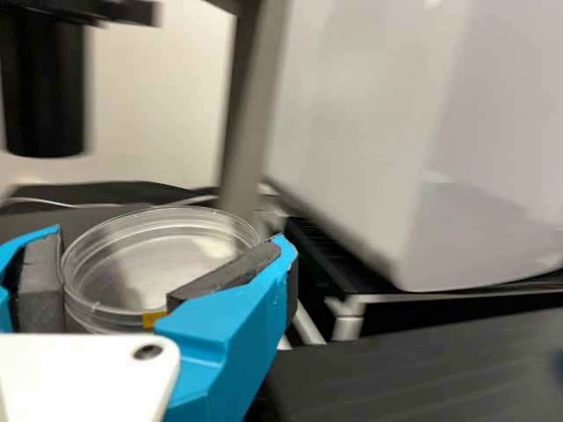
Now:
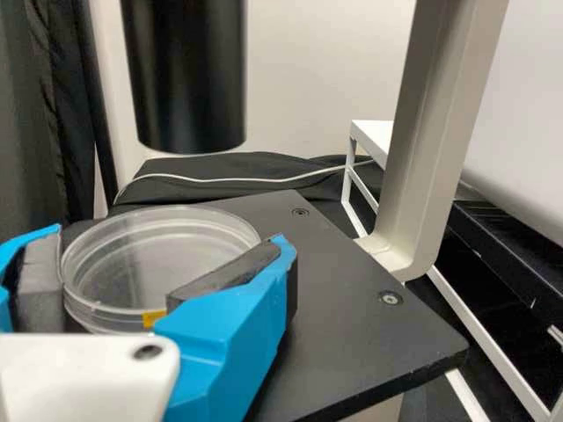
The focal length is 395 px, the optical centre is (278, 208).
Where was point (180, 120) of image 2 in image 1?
[45, 134]
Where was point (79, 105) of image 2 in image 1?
out of view
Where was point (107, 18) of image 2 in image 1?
out of view
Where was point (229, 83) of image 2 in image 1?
[83, 113]
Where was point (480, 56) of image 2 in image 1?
[267, 110]
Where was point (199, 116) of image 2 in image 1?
[59, 133]
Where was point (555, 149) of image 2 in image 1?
[343, 177]
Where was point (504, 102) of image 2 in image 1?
[317, 144]
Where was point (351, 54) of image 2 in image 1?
hidden
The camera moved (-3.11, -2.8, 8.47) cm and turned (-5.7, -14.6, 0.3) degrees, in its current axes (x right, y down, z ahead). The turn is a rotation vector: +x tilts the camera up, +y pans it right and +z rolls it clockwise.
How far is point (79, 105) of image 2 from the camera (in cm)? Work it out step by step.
In image 1: out of view, so can't triangulate
Depth ≈ 76.4 cm
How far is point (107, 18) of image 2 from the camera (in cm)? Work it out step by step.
In image 1: out of view, so can't triangulate
Depth ≈ 71.9 cm
